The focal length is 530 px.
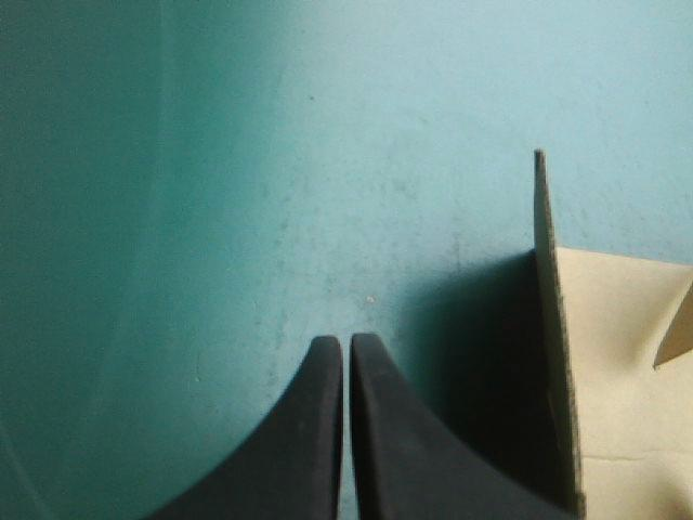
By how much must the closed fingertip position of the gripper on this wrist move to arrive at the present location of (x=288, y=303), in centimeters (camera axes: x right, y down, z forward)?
(-2.7, 0.2, 13.4)

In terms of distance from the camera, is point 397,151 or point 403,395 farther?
point 397,151

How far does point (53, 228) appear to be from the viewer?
0.244m

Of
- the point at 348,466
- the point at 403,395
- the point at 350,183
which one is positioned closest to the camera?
the point at 403,395

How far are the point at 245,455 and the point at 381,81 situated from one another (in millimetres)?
284

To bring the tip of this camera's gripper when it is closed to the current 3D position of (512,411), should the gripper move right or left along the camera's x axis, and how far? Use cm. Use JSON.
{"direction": "right", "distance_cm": 7.9}

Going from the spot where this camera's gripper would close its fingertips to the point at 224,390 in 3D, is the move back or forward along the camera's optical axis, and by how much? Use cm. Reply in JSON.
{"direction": "forward", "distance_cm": 11.1}

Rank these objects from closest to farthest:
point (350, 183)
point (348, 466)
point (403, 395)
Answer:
point (403, 395) → point (348, 466) → point (350, 183)

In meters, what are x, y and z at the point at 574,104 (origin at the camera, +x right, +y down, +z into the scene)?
(0.152, -0.084, 0.354)

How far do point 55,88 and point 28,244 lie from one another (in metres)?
0.087

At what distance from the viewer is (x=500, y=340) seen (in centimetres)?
27.1

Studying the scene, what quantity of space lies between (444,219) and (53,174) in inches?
7.77

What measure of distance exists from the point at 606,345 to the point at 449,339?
85 mm

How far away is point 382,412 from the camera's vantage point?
0.084m

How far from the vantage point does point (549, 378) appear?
266mm

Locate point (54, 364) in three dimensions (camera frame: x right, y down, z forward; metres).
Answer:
(-0.117, 0.054, 0.220)

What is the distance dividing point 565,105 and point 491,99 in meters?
0.053

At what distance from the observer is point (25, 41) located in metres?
0.283

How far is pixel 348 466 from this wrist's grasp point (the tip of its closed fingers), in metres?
0.129

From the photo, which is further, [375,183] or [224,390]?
[375,183]

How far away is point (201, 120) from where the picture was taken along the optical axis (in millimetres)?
287

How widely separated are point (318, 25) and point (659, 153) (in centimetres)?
23.5

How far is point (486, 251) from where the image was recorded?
0.292 metres

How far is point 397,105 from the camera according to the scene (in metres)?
0.322

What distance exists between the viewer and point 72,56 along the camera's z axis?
28.5 centimetres

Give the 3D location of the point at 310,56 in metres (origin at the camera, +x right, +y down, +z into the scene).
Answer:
(-0.019, -0.106, 0.323)
